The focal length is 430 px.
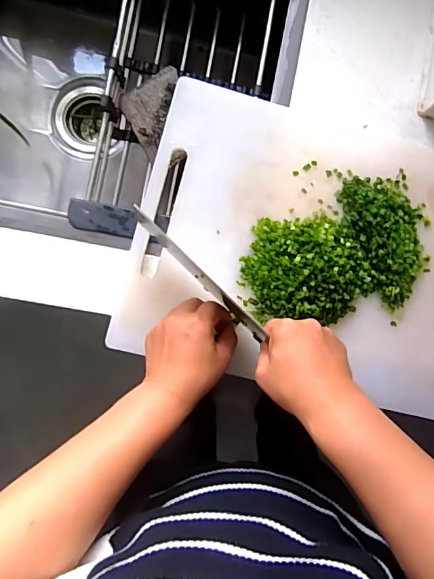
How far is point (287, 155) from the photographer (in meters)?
0.47

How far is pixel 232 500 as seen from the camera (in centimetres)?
42.0

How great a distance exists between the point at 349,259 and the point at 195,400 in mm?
222

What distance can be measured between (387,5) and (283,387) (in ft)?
1.58

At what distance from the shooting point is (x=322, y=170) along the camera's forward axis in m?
0.47

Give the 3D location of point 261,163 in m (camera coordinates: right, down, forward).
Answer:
(0.055, -0.147, 0.476)

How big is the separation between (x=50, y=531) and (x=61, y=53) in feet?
3.42

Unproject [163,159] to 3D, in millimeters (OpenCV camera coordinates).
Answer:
(-54, -147, 477)

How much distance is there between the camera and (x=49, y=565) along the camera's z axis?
13.07 inches

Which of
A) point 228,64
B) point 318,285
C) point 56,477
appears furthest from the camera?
point 228,64

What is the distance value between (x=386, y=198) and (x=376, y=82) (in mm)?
154

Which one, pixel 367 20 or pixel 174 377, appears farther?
pixel 367 20

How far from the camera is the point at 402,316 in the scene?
0.48 metres

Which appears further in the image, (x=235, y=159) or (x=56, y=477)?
(x=235, y=159)

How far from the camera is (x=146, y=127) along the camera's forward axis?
0.54 m

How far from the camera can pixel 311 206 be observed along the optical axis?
47.7 centimetres

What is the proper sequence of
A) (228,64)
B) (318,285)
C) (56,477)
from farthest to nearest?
(228,64) → (318,285) → (56,477)

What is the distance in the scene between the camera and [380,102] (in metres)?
0.49

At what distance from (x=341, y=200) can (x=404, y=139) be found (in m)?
0.11

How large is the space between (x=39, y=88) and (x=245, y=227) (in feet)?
1.50

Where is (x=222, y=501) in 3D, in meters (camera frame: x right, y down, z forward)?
(0.010, 0.192, 0.418)

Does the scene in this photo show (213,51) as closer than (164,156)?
No

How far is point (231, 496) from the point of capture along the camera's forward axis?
16.64 inches
